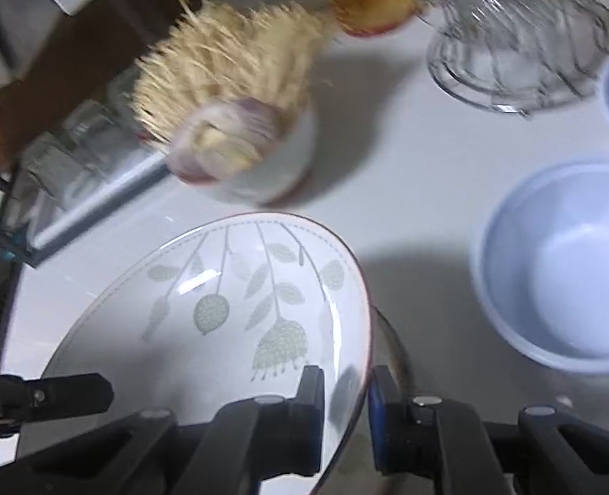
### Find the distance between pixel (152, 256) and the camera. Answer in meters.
Measured from the camera, pixel (152, 256) is 0.24 m away.

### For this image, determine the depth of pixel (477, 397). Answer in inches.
The z-distance from the camera to pixel (477, 397) is 10 in.

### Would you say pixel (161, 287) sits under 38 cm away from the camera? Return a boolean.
true

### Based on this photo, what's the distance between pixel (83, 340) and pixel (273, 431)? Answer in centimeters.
The segment joining pixel (83, 340) and pixel (273, 431) has a length of 17 cm.

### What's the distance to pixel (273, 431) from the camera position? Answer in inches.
Seen from the camera, pixel (273, 431) lies at a depth of 4 in.

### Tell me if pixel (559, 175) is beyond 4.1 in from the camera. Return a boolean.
true

